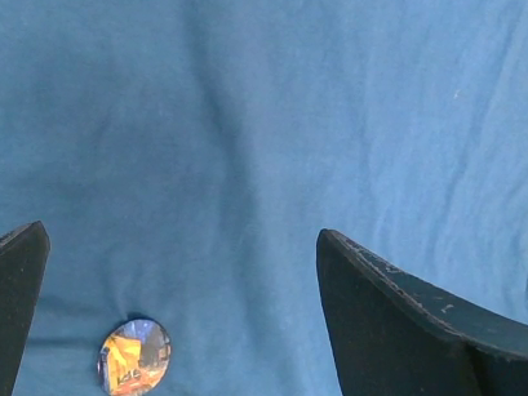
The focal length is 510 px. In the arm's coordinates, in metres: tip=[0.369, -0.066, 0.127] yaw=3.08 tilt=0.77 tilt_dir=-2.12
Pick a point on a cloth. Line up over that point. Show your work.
Cloth: at (194, 67)
Where the gripper would land: (98, 169)
Error right in the picture ≈ 0.048 m
Error up in the picture ≈ 0.049 m
Picture right, in the arm's axes = (cos(yaw), sin(yaw)) = (cos(3.08), sin(3.08)) = (-0.998, 0.062)
Picture up, in the arm's axes = (-sin(yaw), cos(yaw)) = (-0.062, -0.998)
Move = error right × picture right + error up × picture up = 0.048 × (-0.998, 0.062) + 0.049 × (-0.062, -0.998) = (-0.051, -0.046) m
New position = tip + move = (0.369, -0.066) + (-0.051, -0.046) = (0.318, -0.112) m
Length of the move = √((-0.051)² + (-0.046)²) = 0.069 m
Lined up to begin with (within 0.02 m)? 0.069 ≥ 0.02, so no
